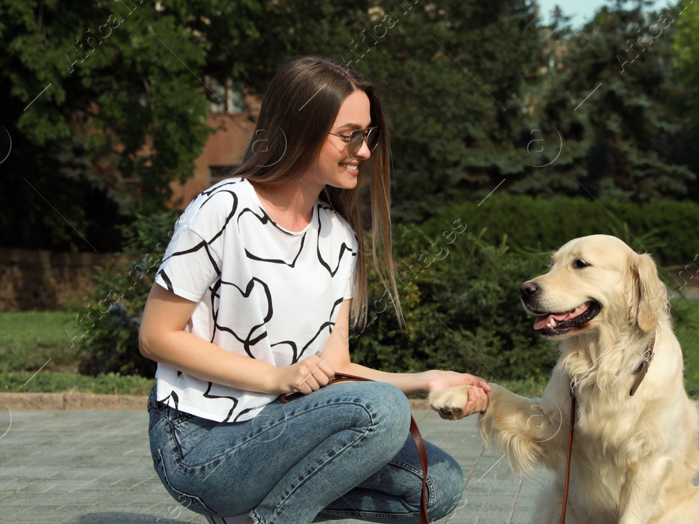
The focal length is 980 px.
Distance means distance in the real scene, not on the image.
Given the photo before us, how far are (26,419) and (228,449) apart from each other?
5.49 m

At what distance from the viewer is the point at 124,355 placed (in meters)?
10.5

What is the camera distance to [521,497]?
5.50 m

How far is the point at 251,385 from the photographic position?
11.3 ft

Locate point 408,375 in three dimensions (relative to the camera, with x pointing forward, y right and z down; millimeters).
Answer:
(3716, 224, 431)

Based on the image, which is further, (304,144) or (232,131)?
(232,131)

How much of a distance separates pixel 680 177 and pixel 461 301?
27895 millimetres

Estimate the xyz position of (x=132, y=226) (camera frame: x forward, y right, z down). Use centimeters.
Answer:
(1133, -247, -40)

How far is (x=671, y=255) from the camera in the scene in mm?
29824

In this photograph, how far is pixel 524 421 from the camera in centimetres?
382

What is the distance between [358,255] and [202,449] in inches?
40.6

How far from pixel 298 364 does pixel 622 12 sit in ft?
105

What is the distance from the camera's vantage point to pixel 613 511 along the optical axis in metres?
3.77

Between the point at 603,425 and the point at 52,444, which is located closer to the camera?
the point at 603,425

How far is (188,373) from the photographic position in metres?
3.52

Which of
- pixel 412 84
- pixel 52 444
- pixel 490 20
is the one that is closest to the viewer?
pixel 52 444

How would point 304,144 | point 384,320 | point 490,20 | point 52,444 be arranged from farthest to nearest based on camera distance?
point 490,20 → point 384,320 → point 52,444 → point 304,144

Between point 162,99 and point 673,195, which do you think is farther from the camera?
point 673,195

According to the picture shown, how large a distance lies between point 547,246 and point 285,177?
23474 mm

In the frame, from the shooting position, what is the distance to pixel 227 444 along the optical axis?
348cm

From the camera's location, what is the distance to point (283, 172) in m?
3.65

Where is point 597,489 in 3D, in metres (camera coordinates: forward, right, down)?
(3.76, 0.97, 0.89)

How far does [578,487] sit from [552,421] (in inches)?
11.0
